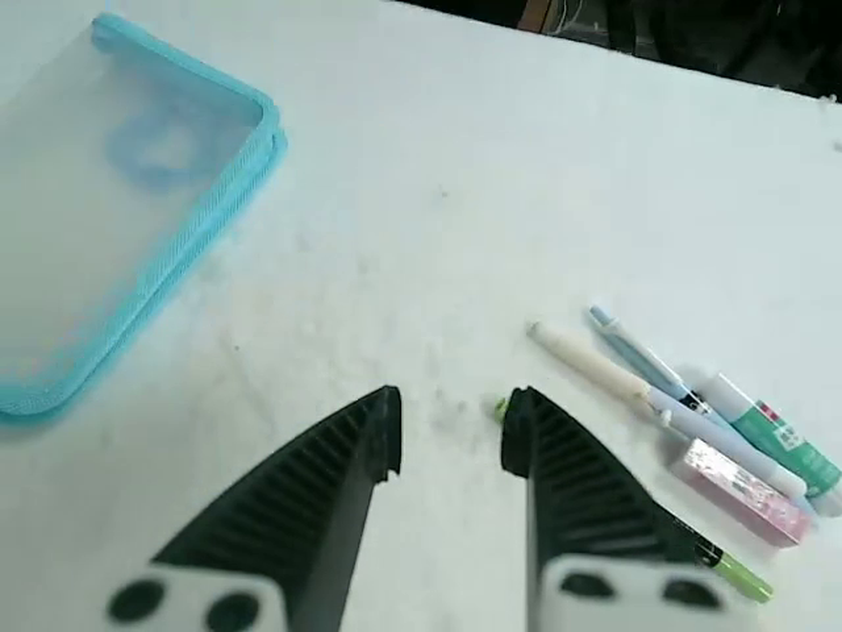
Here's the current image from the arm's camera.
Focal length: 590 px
the pink eraser - width	22 mm.
